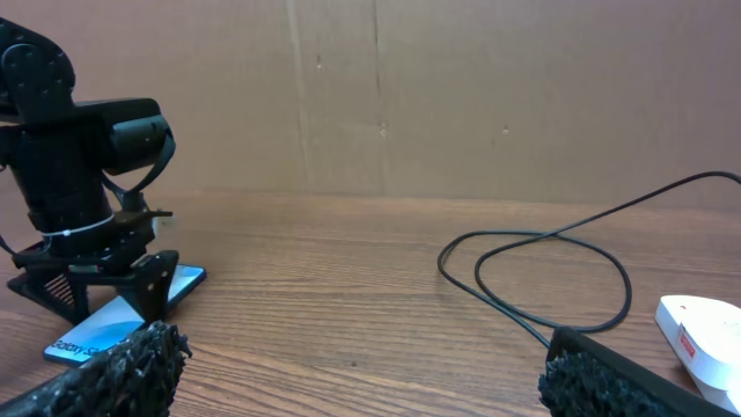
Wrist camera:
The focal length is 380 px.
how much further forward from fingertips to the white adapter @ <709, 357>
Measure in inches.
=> The white adapter @ <709, 357> lies ahead of the gripper tips, along the gripper axis, by 4.6 inches.
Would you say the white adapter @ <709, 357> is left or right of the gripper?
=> Relative to the end effector, the white adapter @ <709, 357> falls on the right.
